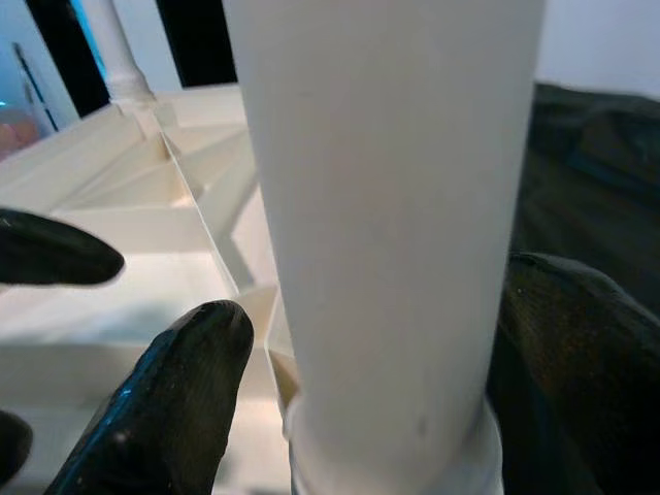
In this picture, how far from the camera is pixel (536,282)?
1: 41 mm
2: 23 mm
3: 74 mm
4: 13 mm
3
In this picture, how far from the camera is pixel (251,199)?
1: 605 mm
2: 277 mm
2
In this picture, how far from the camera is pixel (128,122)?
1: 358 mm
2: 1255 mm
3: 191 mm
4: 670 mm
1
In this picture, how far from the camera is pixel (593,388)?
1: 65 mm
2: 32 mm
1
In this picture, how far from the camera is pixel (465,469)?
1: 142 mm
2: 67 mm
2
